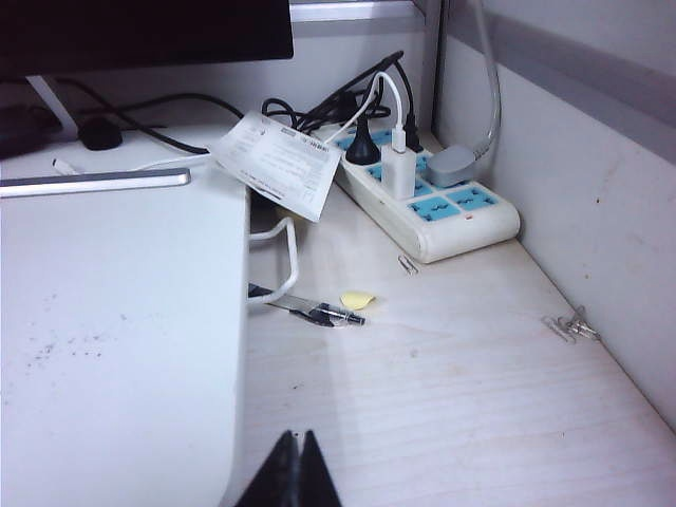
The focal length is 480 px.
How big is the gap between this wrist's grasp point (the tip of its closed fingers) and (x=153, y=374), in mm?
160

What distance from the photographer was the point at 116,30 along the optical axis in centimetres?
39.0

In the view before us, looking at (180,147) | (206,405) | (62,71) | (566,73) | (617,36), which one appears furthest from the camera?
(180,147)

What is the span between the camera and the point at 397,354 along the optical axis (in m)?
0.323

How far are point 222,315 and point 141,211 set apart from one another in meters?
0.149

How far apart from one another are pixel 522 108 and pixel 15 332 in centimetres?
39.9

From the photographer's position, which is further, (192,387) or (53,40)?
(53,40)

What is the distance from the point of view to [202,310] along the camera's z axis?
10.65 inches

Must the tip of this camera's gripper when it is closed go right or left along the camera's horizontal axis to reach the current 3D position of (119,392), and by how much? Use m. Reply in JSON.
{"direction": "left", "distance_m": 0.094}

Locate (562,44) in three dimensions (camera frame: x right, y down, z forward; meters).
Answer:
(0.159, -0.151, 0.351)

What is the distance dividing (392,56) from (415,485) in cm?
46.9

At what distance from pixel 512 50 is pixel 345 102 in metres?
0.231

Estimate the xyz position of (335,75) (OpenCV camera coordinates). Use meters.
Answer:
(-0.011, -0.219, 0.598)

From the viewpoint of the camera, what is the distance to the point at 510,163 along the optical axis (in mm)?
442

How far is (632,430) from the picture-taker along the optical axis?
27.3cm

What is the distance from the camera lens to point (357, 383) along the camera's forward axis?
30.2cm

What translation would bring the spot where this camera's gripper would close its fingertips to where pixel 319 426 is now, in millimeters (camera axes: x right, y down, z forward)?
(-5, 63, 180)

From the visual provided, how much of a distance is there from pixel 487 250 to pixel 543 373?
139mm

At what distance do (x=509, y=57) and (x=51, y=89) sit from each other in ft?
1.380

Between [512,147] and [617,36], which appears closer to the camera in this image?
[617,36]

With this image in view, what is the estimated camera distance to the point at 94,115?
49.9cm

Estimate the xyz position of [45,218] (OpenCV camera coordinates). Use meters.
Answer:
(-0.223, -0.025, 0.360)

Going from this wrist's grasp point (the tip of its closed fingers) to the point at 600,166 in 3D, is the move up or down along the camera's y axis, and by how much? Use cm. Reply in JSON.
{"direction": "up", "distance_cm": 9.4}

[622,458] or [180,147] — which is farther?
[180,147]

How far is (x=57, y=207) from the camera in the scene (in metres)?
0.375

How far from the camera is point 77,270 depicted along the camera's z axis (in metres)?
0.303

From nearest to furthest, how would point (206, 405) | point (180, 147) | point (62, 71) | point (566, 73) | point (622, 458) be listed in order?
point (206, 405) < point (622, 458) < point (566, 73) < point (62, 71) < point (180, 147)
